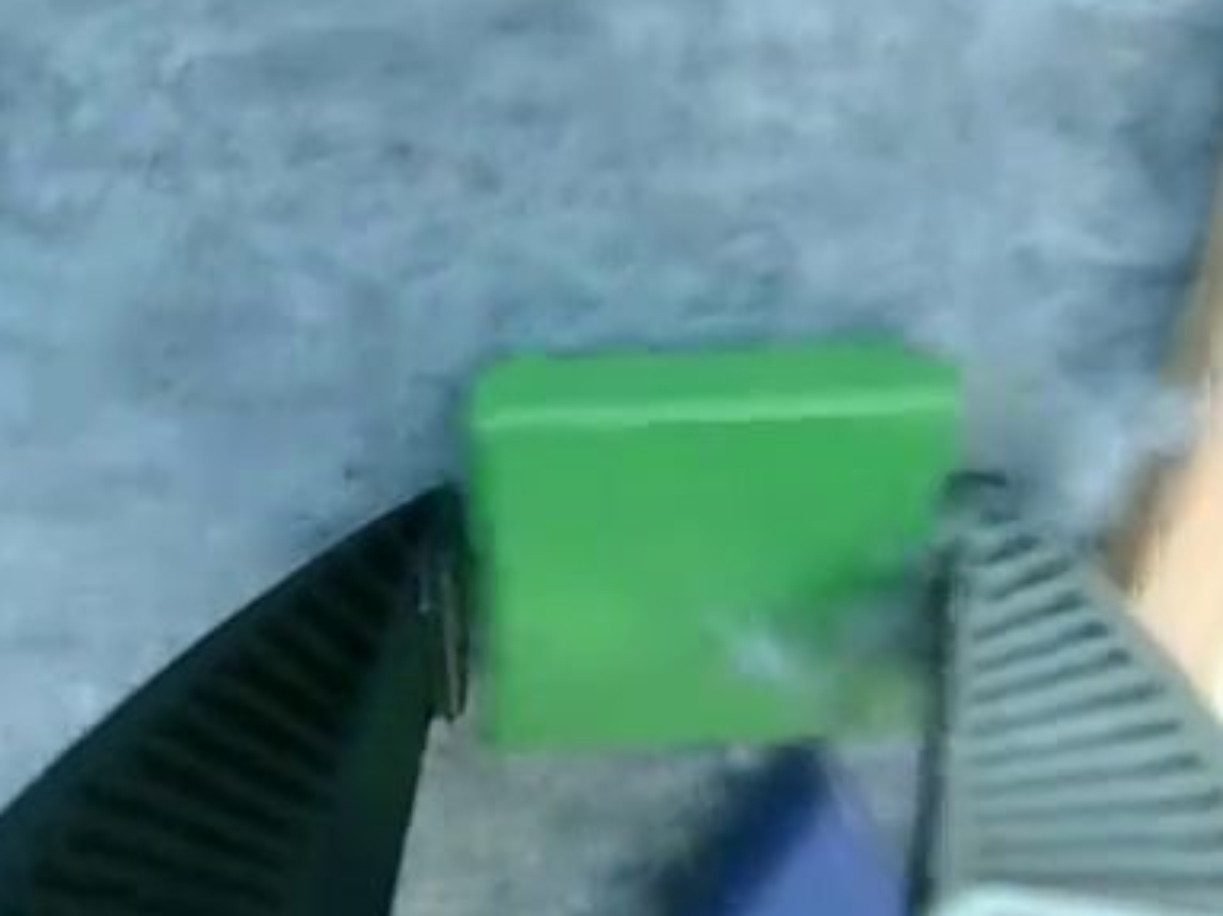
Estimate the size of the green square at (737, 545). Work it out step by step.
Real span: about 3.3 cm
Edge pixels: (478, 554), (918, 539)
Span in the image = sqrt((918 - 478)^2 + (554 - 539)^2) = 440 px
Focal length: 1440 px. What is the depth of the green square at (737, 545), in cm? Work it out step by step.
Distance from the camera = focal length * real span / span in the image = 1440 * 3.3 / 440 = 10.8 cm
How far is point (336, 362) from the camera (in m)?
0.106
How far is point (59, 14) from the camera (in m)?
0.093
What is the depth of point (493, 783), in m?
0.128
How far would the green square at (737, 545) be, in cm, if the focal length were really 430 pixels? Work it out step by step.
Distance from the camera = focal length * real span / span in the image = 430 * 3.3 / 440 = 3.2 cm
